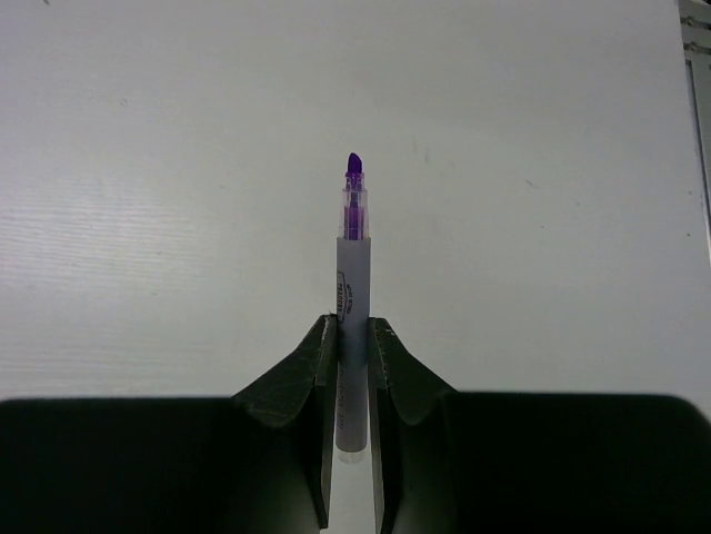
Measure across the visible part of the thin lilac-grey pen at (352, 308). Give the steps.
True size ≈ 1.1 cm
Edges: (336, 308), (368, 308)
Size in pixels = 368 − 336 = 32 px
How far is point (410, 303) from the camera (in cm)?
30.9
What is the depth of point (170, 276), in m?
0.27
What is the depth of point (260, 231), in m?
0.29
